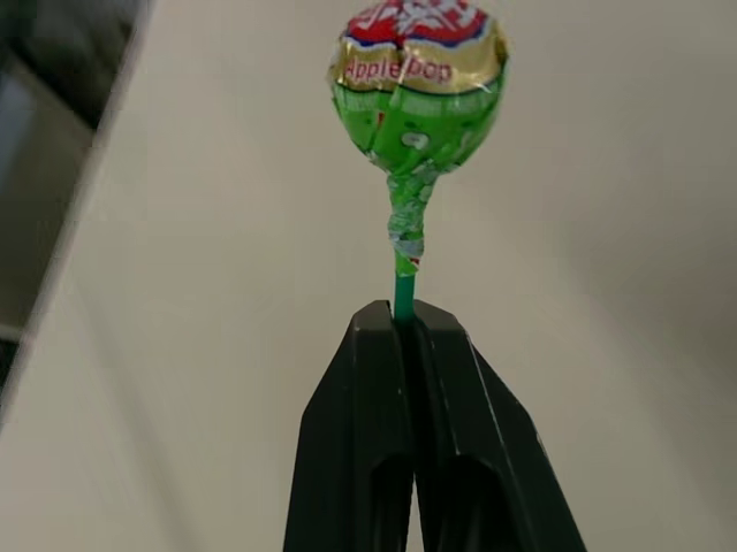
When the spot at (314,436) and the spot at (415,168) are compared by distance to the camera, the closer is the spot at (314,436).
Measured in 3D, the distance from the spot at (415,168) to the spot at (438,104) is 1.2 centimeters.
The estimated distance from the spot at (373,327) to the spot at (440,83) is 4.3 centimeters.
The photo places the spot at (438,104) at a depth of 7.7 centimeters.
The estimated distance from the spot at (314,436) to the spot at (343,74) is 6.2 centimeters.
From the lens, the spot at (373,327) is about 7.9 centimeters away.
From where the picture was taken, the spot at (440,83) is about 7.7 centimeters away.
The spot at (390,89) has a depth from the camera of 7.8 centimeters.
